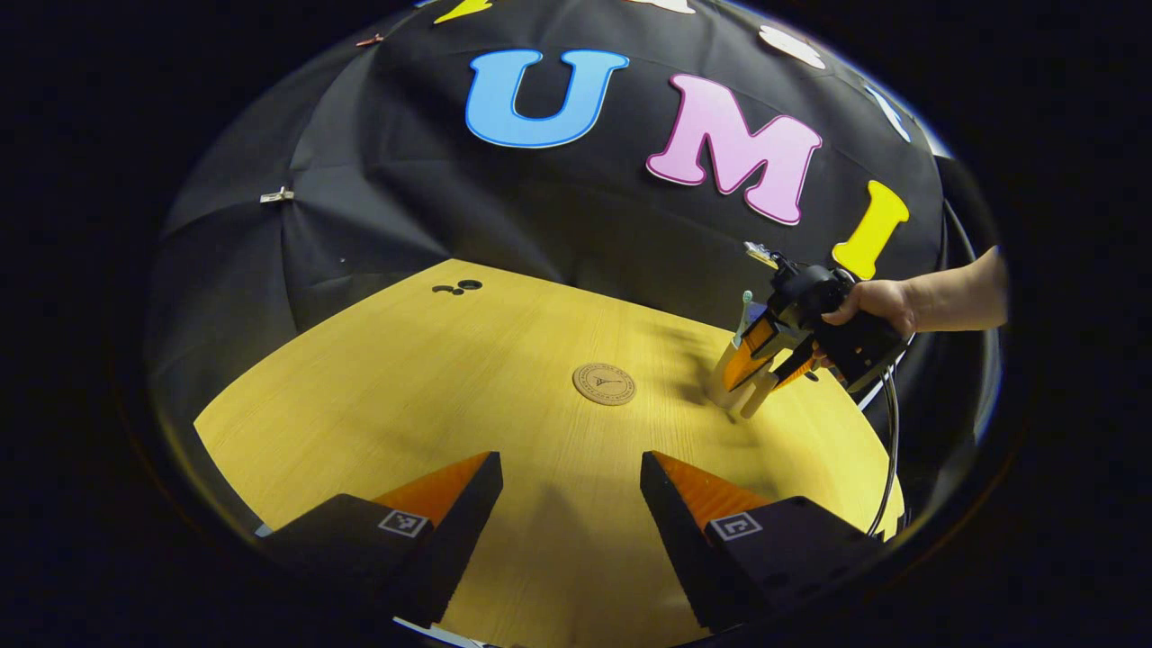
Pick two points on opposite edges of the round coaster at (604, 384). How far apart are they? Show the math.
Actual span ≈ 8.9 cm
Edge pixels: (572, 373), (634, 394)
Span in pixels = √((634 - 572)² + (394 - 373)²) = 65 px
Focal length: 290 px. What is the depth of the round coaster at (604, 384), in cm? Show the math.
Distance from the camera = focal length · actual span / span in pixels = 290 · 8.9 / 65 = 39.7 cm
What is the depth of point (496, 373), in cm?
35.1
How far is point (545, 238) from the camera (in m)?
0.602
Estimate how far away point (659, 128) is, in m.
0.392
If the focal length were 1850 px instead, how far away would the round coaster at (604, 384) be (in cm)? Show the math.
Distance from the camera = focal length · actual span / span in pixels = 1850 · 8.9 / 65 = 253.3 cm
